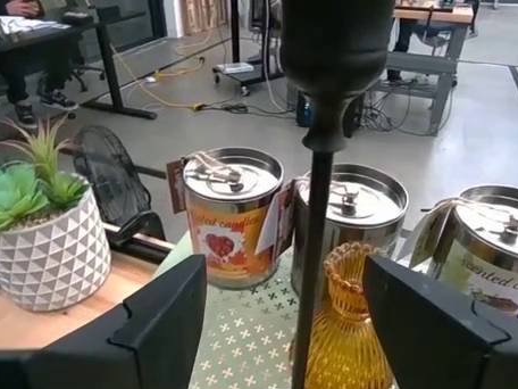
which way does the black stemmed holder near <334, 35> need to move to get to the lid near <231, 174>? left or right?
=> Left.
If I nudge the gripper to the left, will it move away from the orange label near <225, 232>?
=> No.
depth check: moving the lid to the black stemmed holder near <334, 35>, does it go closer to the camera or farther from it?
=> Closer.
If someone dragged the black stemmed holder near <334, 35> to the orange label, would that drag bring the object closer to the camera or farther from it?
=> Farther.
